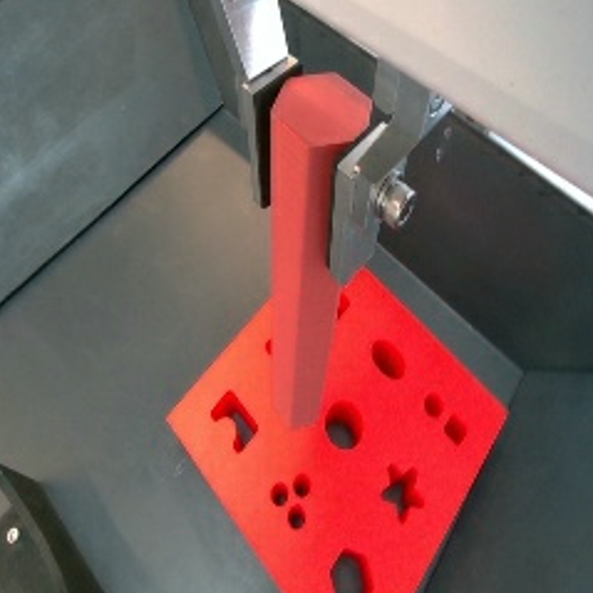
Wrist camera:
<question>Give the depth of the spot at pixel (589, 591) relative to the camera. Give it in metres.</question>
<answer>approx. 0.282 m</answer>
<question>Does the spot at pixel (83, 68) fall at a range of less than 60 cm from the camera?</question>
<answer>yep</answer>
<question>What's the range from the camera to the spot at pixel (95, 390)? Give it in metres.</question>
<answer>approx. 0.418 m</answer>
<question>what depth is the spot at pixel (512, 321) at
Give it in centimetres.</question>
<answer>approx. 42.6 cm</answer>
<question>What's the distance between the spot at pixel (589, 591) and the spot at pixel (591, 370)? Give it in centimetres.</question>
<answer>approx. 17.4 cm</answer>
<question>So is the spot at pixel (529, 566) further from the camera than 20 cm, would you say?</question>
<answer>yep</answer>
